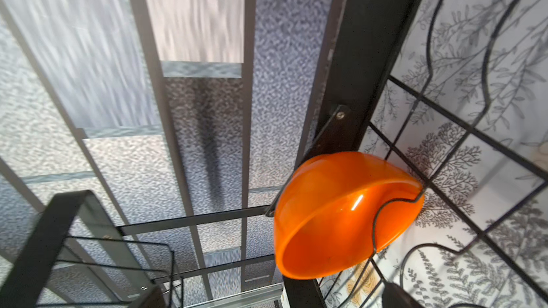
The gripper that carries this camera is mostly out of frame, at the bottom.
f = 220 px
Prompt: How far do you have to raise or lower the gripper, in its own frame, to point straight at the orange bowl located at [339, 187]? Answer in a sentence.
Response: The up/down move of the end effector in its own frame that lines it up with the orange bowl located at [339, 187] is 2.3 centimetres up.

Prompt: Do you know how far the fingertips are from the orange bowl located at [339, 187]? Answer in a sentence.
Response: The gap from the gripper tips to the orange bowl is around 6.5 centimetres.

